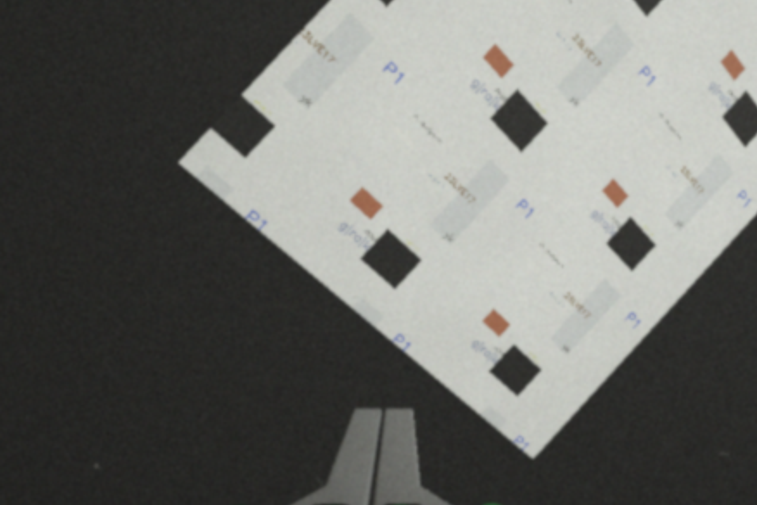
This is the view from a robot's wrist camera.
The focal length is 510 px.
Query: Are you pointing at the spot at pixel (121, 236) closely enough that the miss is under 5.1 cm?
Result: No.
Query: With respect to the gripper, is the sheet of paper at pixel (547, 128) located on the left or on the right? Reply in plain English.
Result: Going by the photo, right.
